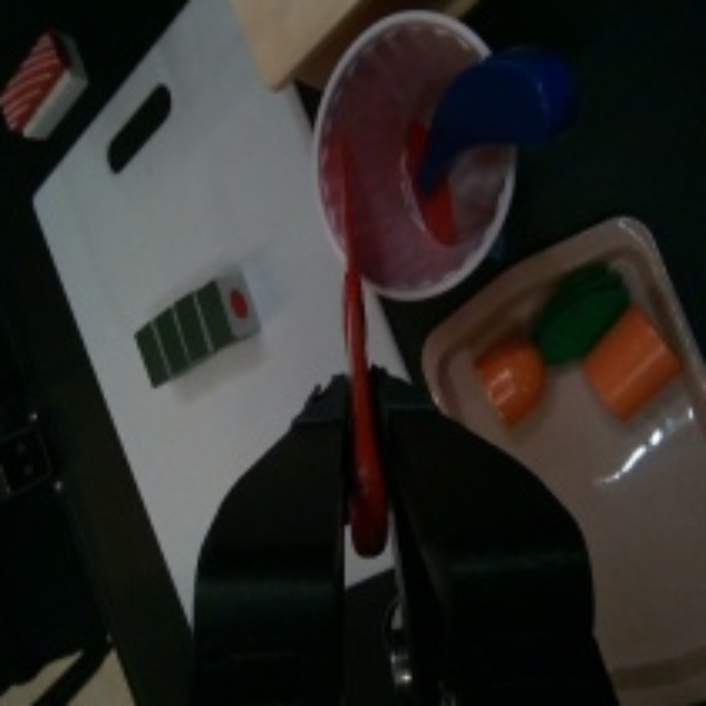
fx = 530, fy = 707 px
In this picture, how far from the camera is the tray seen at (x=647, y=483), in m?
0.330
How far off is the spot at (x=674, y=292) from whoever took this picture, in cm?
31.1
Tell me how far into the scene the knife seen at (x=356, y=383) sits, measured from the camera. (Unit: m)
0.124
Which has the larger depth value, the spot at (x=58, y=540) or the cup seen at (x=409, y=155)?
spot at (x=58, y=540)
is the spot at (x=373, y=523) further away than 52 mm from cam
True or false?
True
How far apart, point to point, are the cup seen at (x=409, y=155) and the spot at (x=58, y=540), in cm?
70.4
